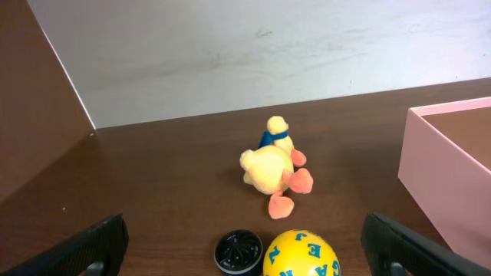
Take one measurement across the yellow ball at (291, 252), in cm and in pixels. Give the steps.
Physical size ≈ 5.9 cm
Opposite edges: (266, 252), (334, 252)
Apparent size = 334 - 266 = 68 px
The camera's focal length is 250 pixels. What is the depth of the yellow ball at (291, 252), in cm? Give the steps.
Depth = focal length × physical size / apparent size = 250 × 5.9 / 68 = 21.7 cm
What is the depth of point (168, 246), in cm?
30.8
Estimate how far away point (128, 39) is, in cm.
59.0
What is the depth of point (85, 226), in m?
0.368
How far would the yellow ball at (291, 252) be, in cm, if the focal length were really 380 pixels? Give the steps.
Depth = focal length × physical size / apparent size = 380 × 5.9 / 68 = 33.0 cm
